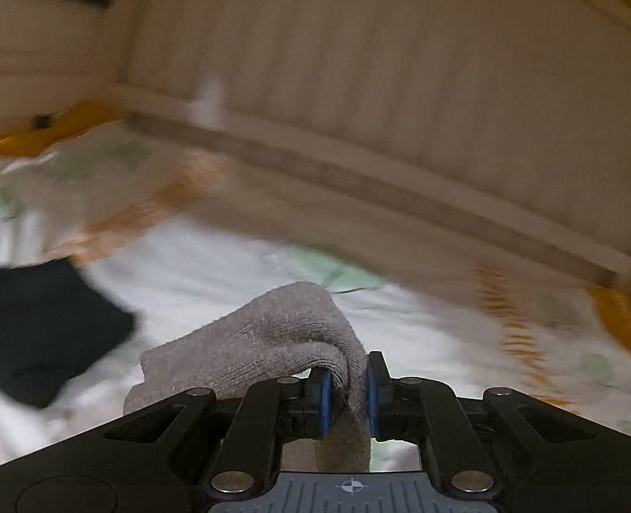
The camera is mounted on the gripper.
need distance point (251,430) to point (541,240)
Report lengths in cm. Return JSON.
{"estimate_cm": 122.2}
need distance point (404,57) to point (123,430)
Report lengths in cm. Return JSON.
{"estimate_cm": 113.5}
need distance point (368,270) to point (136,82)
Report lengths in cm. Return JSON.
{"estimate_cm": 93.7}
